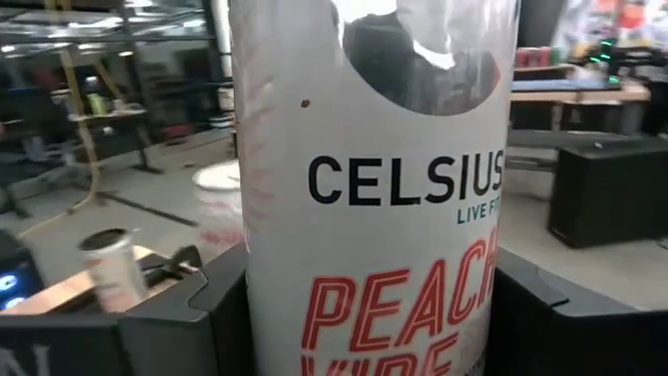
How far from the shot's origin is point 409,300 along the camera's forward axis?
0.191 feet

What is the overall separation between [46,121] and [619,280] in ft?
16.90

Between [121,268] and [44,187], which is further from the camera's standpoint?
[44,187]

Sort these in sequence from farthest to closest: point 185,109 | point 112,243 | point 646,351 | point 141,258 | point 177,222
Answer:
point 185,109 > point 177,222 > point 141,258 > point 112,243 > point 646,351

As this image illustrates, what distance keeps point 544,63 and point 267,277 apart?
306.2 centimetres

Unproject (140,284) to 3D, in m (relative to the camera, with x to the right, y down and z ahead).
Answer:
(-0.269, 0.137, 0.472)

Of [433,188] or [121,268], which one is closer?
[433,188]

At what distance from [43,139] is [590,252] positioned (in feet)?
16.66

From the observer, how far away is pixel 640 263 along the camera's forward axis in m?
1.84

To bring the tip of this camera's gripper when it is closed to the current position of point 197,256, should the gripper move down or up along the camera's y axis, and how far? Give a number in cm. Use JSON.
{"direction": "down", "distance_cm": 11.8}

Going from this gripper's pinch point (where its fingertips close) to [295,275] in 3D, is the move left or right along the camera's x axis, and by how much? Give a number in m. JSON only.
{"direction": "left", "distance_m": 0.017}

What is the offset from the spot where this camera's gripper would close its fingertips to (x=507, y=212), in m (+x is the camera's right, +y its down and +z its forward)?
(1.268, 0.172, 2.352)

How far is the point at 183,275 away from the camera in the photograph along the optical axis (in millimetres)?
610

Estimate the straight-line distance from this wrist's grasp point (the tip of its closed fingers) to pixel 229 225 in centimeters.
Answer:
10.6

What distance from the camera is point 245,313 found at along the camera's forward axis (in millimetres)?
78

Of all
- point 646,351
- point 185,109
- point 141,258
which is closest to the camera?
point 646,351

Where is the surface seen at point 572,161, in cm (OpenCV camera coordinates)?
(135.3, -14.1, 189.4)

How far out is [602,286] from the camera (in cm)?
170.3

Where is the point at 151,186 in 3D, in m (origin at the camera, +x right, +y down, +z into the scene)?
(-1.975, 0.000, 3.696)

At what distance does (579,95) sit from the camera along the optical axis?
2112 millimetres

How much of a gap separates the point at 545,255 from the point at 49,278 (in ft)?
10.33

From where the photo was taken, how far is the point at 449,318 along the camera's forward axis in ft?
0.20

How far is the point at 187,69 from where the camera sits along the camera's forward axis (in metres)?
4.91

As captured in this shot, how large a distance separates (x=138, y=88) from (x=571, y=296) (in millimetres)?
5372

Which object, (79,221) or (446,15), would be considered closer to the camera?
(446,15)

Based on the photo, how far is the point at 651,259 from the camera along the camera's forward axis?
1855 mm

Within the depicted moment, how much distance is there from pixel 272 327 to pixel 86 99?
15.377 ft
